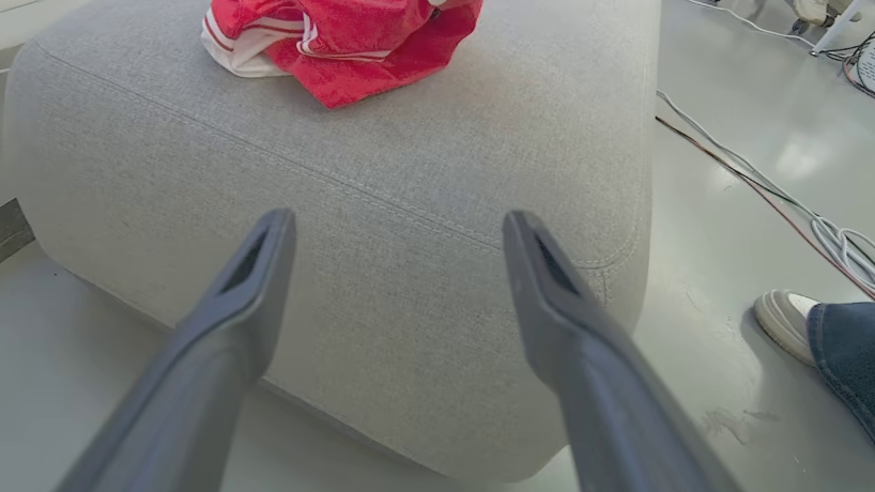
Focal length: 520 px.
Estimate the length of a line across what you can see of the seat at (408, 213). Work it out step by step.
True span ≈ 53.0 cm
Edge pixels: (26, 213), (653, 213)
Span in pixels = 653 − 26 = 627 px
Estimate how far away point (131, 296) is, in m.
0.47
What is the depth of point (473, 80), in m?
0.41
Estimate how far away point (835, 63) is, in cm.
195.2
